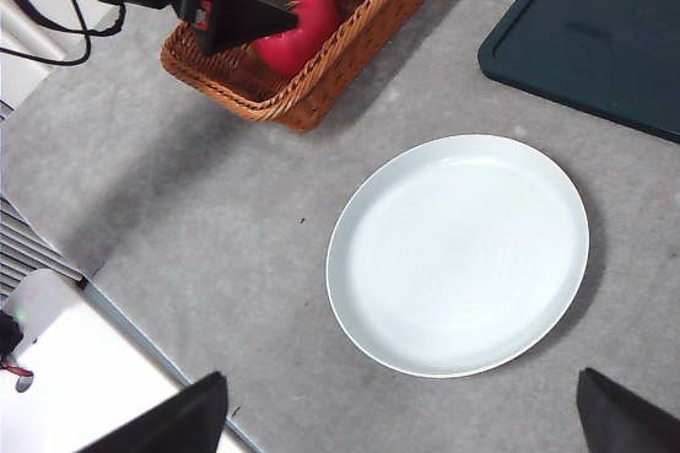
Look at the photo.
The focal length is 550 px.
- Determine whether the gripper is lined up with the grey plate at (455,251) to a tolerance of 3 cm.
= No.
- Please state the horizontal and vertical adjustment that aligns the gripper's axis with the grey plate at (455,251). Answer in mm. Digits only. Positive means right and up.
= 38, -68
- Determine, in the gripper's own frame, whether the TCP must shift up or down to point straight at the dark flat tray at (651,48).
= up
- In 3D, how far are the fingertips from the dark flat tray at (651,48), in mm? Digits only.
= 387
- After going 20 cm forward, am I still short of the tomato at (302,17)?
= Yes.
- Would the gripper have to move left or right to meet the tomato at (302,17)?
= left
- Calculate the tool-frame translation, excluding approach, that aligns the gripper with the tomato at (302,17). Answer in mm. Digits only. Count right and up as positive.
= -83, 89
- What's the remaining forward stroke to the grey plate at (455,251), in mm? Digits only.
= 263
